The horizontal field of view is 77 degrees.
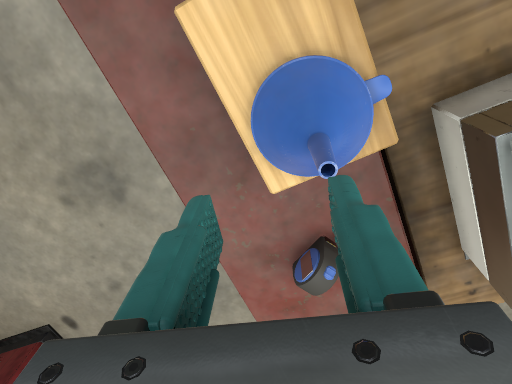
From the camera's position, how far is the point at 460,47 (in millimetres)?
401

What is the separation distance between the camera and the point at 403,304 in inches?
2.86

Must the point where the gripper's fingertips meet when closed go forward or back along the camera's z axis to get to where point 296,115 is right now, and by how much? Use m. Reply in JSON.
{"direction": "forward", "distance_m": 0.104}

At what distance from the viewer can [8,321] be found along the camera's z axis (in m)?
2.027

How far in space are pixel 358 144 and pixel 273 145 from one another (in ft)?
0.262

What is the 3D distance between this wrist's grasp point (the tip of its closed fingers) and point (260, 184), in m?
0.292

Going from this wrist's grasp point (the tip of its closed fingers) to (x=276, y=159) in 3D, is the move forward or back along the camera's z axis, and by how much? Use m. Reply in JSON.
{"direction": "forward", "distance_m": 0.156}

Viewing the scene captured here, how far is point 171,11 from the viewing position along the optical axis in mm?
356

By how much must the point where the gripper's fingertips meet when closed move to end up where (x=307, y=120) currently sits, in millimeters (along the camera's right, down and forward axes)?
(32, -65, 97)

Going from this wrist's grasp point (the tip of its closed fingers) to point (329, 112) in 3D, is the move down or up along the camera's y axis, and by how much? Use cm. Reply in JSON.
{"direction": "up", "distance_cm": 7.2}

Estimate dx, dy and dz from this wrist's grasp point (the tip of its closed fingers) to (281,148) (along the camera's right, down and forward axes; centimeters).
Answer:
(1.5, -4.8, 13.0)

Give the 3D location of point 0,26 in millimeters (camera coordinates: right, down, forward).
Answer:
(-991, -642, 1245)

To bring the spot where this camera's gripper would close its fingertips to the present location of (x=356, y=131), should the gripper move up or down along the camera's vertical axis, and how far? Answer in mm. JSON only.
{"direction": "up", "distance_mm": 62}

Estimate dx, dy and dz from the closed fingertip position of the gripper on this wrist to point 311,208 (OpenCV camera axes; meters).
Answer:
(0.071, 0.014, 0.304)

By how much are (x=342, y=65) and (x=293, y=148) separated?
86mm

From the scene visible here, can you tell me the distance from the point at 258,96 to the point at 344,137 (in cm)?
8.8

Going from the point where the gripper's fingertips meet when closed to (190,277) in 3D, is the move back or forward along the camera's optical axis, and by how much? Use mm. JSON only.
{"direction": "back", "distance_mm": 49}

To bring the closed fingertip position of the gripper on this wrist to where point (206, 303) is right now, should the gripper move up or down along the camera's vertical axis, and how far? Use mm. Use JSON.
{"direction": "down", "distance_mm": 32}

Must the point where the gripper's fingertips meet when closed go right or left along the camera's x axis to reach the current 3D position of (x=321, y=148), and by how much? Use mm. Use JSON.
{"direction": "right", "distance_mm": 36}

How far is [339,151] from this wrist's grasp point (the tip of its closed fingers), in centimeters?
14.2
